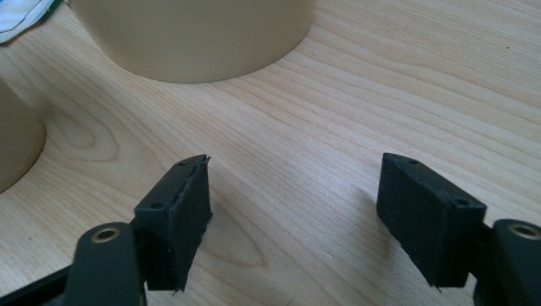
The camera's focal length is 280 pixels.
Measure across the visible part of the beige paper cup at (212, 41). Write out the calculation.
True size ≈ 10.1 cm
Opposite edges: (96, 41), (299, 41)
Size in the image = 299 - 96 = 203 px
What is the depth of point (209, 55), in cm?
12.5
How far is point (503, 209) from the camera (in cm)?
10.5
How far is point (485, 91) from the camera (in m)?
0.14
